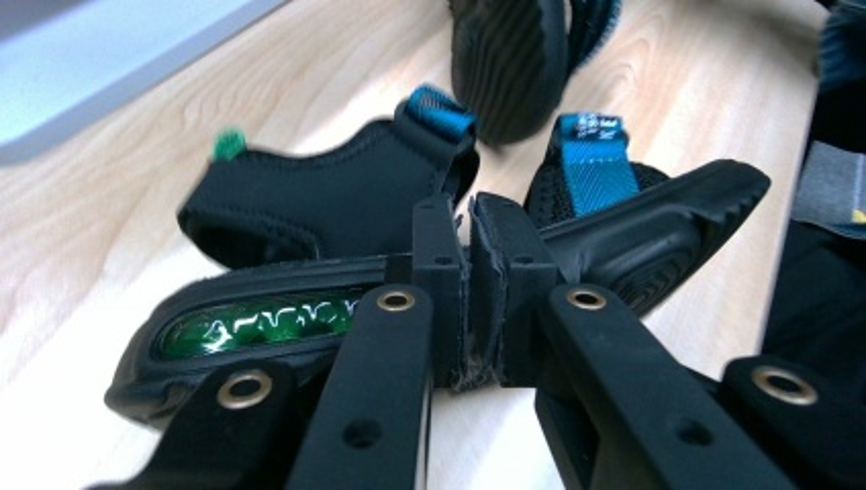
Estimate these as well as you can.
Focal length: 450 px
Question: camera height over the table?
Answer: The camera is 17.0 cm above the table.

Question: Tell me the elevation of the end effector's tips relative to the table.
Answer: To bring its tips level with the table, the hand must descend 8.1 cm.

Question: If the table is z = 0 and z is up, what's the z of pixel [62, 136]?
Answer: Pixel [62, 136] is 0.0 cm above the table.

